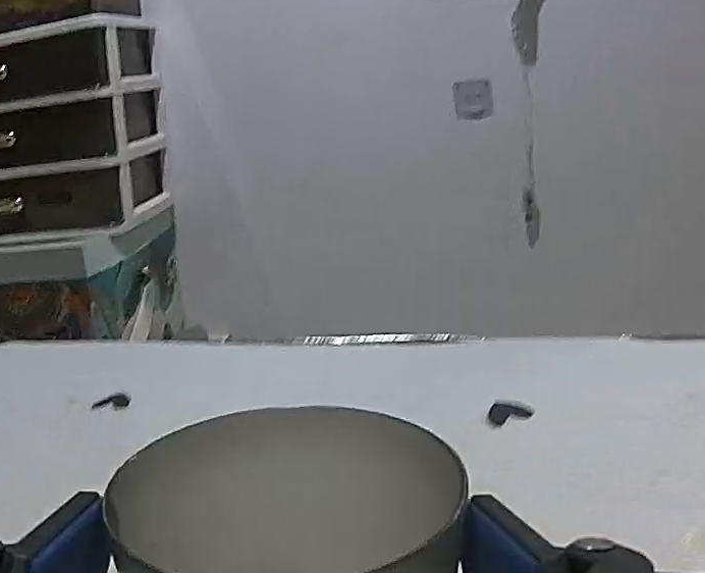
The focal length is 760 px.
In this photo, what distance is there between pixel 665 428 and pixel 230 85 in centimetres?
87.6

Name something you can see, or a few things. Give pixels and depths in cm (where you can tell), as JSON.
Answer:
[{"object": "frosted grey cup", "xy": [285, 566]}, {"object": "white table", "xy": [645, 484], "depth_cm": 34.8}]

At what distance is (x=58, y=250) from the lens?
88.4 centimetres

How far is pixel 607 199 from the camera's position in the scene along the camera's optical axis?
1.079 meters

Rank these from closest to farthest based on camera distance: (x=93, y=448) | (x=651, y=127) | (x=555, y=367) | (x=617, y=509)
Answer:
1. (x=617, y=509)
2. (x=93, y=448)
3. (x=555, y=367)
4. (x=651, y=127)

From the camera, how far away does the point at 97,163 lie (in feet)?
3.056

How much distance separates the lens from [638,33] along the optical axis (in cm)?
100.1

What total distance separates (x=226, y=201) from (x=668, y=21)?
0.721m

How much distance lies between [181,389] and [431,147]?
704mm

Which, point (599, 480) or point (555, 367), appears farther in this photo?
point (555, 367)

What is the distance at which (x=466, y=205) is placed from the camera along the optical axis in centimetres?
111.1

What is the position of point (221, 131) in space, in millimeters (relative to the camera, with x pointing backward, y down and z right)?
(-1124, -237, -196)

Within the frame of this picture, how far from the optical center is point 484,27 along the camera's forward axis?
1032 millimetres

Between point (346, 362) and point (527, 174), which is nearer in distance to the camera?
point (346, 362)

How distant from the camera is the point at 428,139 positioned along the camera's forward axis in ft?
3.578

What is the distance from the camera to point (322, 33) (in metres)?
1.063

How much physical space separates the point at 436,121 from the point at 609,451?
772 mm

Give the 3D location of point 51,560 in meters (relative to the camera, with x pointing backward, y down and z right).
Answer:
(-0.109, 0.044, -0.048)
